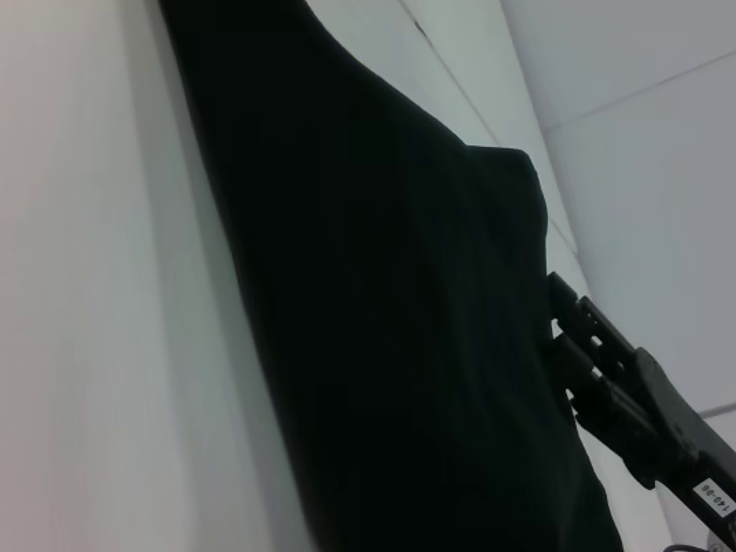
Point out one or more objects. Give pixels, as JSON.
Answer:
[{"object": "shirt", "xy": [387, 286]}]

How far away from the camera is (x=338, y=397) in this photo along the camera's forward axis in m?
0.220

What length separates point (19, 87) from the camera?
0.523 ft

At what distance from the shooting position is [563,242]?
88.3 centimetres

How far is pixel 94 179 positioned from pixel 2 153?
0.080 ft

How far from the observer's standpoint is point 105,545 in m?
0.142

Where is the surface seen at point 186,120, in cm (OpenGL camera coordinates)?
(-4.8, 4.1, -22.0)

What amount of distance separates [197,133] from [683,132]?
2.757 feet

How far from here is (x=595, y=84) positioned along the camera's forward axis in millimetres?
1019

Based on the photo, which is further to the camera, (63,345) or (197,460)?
(197,460)

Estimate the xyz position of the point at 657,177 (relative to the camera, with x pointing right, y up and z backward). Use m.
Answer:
(0.322, 0.110, -0.953)

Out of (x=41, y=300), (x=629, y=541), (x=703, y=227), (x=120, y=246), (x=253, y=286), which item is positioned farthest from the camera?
(x=703, y=227)

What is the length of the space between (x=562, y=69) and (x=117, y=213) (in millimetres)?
948

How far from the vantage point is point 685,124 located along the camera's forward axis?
95.7cm

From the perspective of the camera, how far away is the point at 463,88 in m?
0.636

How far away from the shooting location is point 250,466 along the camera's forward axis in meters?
0.191

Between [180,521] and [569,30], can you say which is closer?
[180,521]

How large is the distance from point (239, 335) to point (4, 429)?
0.266 ft
